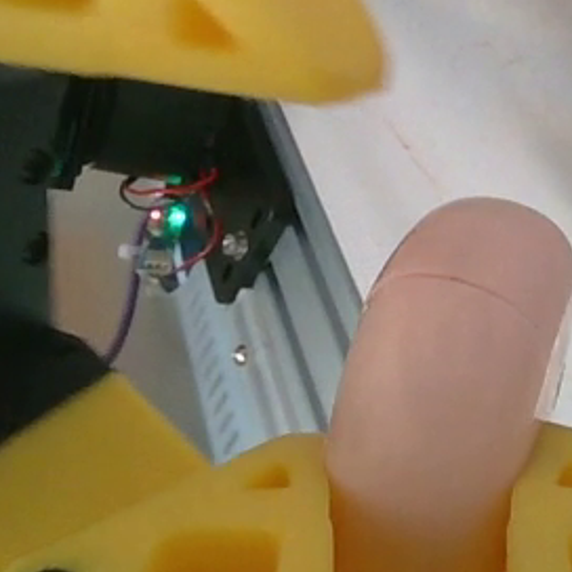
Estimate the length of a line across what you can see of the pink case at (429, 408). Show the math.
True span ≈ 1.9 cm
Edge pixels: (342, 383), (534, 438)
Span in the image = √((534 - 342)² + (438 - 383)²) = 200 px
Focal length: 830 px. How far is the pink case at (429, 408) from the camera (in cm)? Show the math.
Depth = focal length · true span / span in the image = 830 · 1.9 / 200 = 7.9 cm
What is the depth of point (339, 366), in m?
0.321
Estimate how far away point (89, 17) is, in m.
0.073
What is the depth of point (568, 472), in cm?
8.1
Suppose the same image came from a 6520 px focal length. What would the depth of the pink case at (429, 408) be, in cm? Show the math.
Depth = focal length · true span / span in the image = 6520 · 1.9 / 200 = 61.9 cm
